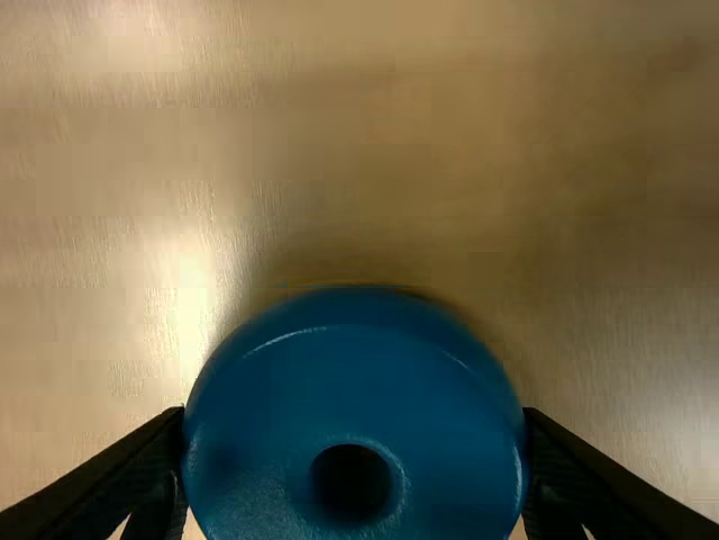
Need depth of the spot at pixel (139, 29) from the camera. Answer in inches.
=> The camera is separated from the spot at pixel (139, 29) by 3.2 inches.
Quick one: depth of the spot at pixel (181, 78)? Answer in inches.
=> In this image, the depth of the spot at pixel (181, 78) is roughly 3.3 inches.
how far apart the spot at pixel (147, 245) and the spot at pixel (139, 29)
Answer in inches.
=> The segment joining the spot at pixel (147, 245) and the spot at pixel (139, 29) has a length of 1.6 inches.
